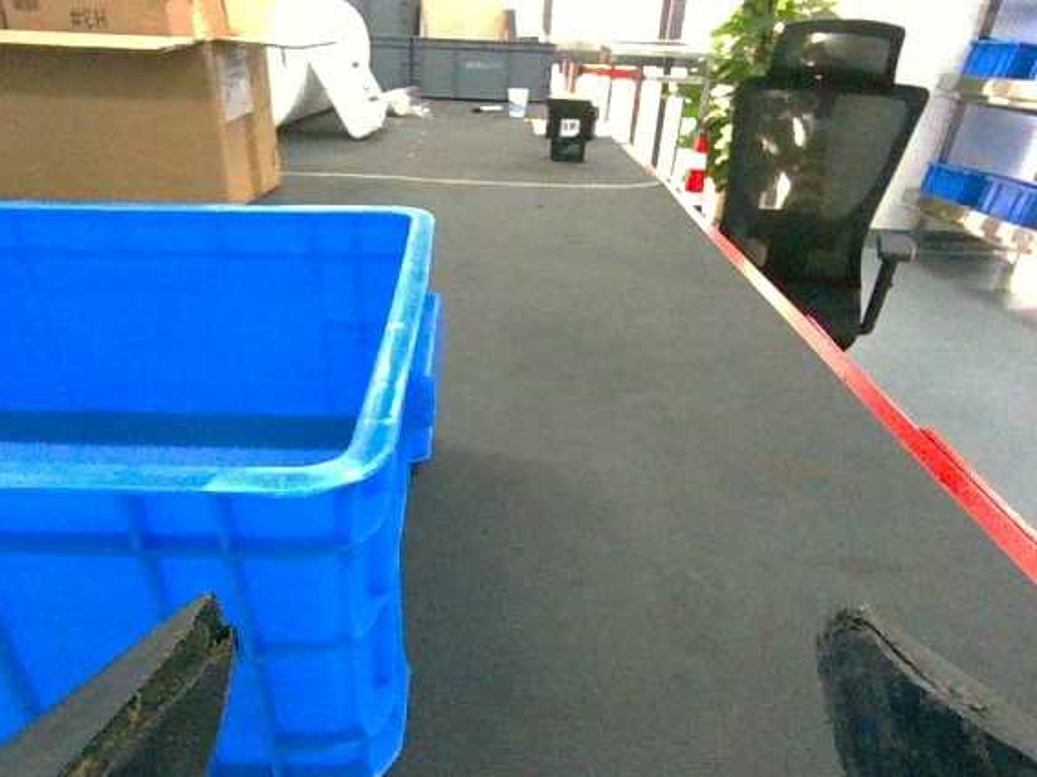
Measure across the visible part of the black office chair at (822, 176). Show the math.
Physical size ~ 44.8 cm
Opposite edges: (730, 158), (887, 190)
Size in pixels = sqrt((887 - 730)**2 + (190 - 158)**2) = 160 px
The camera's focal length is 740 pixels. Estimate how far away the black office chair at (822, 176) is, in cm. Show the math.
Depth = focal length * physical size / size in pixels = 740 * 44.8 / 160 = 207.2 cm
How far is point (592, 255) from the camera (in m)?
1.024
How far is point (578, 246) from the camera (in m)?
1.060
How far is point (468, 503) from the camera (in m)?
0.491
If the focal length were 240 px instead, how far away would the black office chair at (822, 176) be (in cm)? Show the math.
Depth = focal length * physical size / size in pixels = 240 * 44.8 / 160 = 67.2 cm
